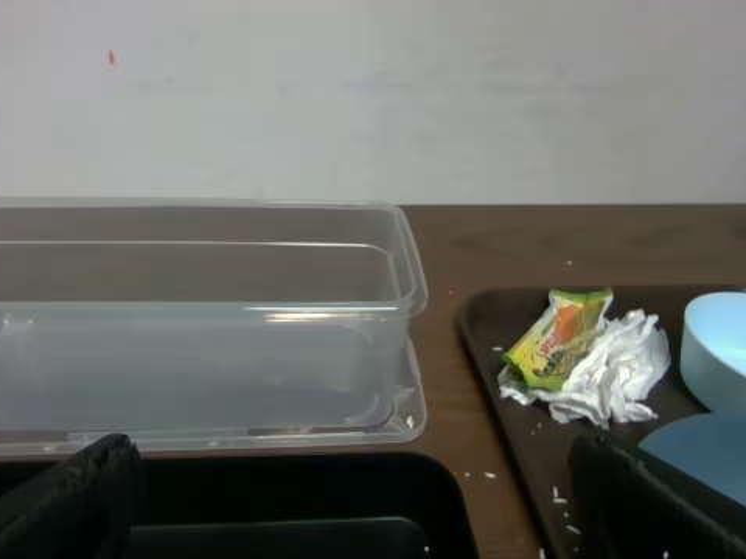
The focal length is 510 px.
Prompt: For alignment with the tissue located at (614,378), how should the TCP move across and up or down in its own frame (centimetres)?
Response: 16.9 to the right, 12.7 down

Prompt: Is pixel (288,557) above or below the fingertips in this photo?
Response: below

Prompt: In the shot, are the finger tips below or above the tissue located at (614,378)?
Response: below

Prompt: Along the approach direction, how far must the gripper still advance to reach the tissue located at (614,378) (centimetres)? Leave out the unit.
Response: 19.2

